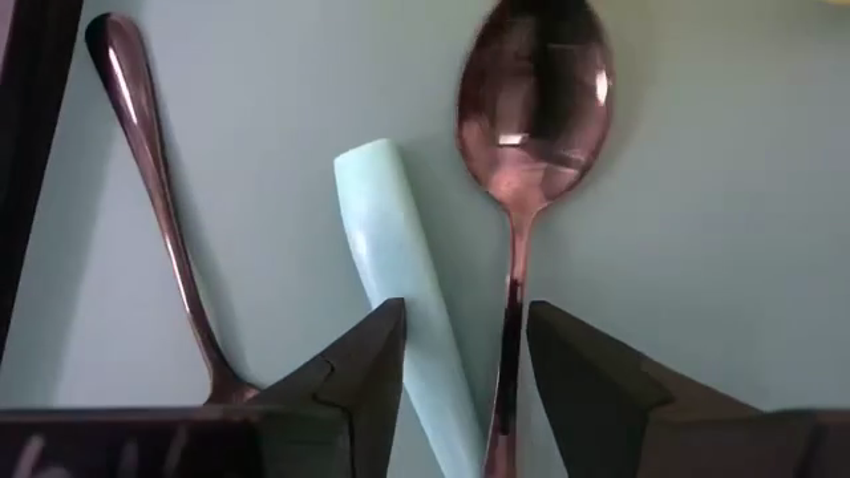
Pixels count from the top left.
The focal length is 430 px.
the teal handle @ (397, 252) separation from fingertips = 2.4 centimeters
